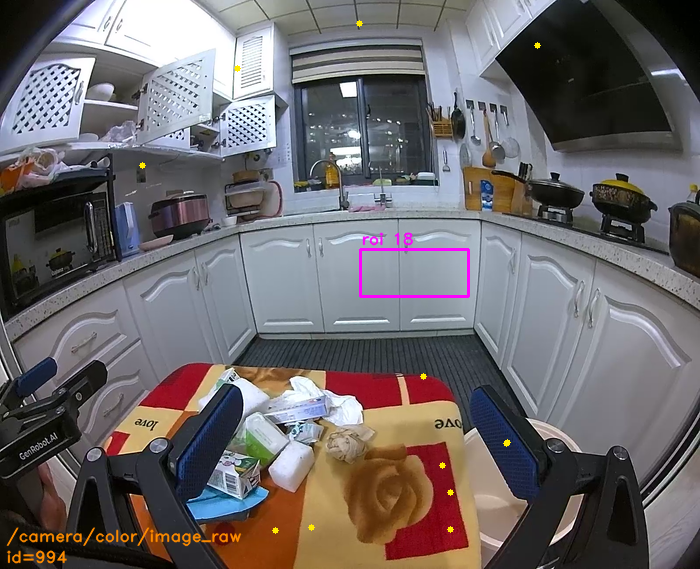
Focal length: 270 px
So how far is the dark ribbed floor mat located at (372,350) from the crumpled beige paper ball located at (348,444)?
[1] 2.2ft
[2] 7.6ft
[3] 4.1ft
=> 3
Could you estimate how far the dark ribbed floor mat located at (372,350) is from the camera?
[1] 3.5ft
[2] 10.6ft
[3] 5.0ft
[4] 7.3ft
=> 3
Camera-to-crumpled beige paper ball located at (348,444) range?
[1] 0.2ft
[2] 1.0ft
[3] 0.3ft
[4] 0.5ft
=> 2
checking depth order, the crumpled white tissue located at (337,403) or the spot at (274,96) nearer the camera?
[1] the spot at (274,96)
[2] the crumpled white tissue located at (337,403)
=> 2
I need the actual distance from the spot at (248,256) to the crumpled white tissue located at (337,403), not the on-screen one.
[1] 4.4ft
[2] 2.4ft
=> 1
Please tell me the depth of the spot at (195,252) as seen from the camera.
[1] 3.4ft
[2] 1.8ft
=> 1
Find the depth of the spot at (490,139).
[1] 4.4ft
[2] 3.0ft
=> 1
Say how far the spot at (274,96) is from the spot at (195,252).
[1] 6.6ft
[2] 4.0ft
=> 2
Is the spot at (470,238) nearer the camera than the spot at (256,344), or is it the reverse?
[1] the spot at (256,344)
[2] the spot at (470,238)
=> 2
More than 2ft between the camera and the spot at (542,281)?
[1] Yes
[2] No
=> 1
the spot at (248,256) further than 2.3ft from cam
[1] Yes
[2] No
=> 1
